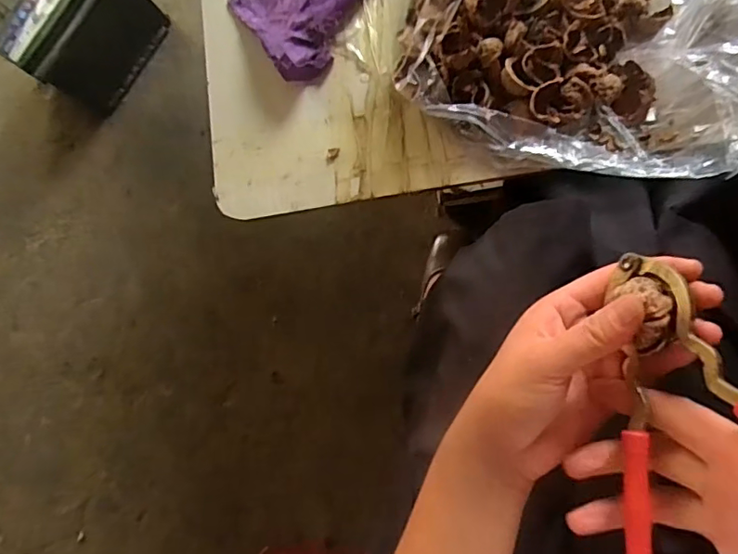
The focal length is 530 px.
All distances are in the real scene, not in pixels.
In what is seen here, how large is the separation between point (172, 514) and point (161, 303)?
0.358m

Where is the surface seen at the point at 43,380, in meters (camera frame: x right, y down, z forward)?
(-0.573, 0.180, 0.973)

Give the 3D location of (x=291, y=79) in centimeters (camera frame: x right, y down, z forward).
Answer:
(-6.5, -17.0, 45.6)

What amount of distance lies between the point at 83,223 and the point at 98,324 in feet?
0.604

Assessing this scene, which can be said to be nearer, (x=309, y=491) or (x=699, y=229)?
(x=699, y=229)

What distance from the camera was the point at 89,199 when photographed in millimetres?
977

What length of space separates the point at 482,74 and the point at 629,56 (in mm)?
116

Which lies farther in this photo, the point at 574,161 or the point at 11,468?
the point at 11,468

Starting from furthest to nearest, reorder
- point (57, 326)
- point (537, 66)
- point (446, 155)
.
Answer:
point (57, 326), point (446, 155), point (537, 66)

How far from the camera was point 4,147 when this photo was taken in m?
1.000

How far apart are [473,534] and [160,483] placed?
780 millimetres

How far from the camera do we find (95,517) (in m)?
0.934

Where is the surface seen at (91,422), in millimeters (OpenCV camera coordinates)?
(-488, 256, 972)

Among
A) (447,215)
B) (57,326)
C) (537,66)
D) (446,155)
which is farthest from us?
(57,326)

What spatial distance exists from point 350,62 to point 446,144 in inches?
4.49

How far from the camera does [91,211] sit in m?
0.977

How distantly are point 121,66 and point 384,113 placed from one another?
27.20 inches

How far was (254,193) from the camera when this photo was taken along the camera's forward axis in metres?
0.475

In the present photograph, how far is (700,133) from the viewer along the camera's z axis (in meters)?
0.395

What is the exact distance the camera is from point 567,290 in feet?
1.005

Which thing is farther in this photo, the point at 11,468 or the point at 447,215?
the point at 11,468

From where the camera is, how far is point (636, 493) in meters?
0.268

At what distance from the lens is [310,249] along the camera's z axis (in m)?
0.910
